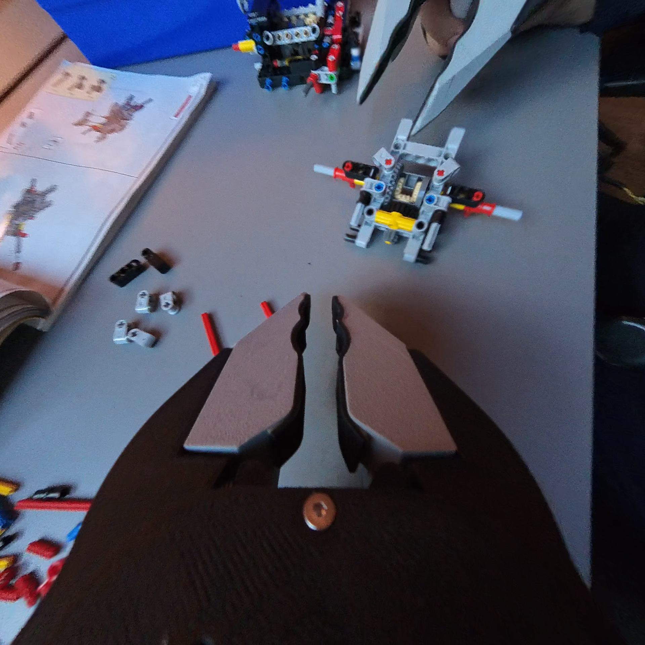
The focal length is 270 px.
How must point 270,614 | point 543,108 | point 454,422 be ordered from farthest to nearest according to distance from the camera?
1. point 543,108
2. point 454,422
3. point 270,614

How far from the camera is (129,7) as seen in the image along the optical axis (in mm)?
257

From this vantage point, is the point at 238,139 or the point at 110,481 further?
the point at 238,139

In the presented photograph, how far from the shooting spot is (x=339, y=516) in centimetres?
4.9

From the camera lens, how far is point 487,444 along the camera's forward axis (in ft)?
0.21

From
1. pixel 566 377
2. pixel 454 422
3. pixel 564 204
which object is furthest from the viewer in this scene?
pixel 564 204

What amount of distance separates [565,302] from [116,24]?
1.514 ft

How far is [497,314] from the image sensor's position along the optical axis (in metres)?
0.16

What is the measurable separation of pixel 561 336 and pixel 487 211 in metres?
0.09

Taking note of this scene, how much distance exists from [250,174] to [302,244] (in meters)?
0.09

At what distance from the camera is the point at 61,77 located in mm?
295

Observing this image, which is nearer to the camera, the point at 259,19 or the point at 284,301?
the point at 284,301

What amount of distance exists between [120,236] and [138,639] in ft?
0.82

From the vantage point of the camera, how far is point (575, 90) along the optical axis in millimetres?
214

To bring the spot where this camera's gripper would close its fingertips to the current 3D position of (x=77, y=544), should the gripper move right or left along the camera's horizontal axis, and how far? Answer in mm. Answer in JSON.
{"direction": "left", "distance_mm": 44}

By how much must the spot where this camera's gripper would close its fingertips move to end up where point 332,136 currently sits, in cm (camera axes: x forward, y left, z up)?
(7.5, -0.9, 14.1)

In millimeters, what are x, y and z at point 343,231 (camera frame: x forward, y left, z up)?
(193, -15, 64)

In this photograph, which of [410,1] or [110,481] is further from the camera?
[410,1]

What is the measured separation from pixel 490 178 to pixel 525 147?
4.0 cm

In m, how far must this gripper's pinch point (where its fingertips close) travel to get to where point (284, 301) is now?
0.04

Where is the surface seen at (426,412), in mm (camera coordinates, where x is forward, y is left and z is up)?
(73, -28, -24)

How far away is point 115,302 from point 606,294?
1.135 ft

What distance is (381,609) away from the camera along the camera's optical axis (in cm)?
3.9

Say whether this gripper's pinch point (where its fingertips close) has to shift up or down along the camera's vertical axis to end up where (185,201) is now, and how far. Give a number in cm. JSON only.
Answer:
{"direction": "up", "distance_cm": 8.4}

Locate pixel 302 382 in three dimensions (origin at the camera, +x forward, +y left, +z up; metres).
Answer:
(0.084, 0.006, -0.019)

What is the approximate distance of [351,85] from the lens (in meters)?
0.25

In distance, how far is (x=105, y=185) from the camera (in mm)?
230
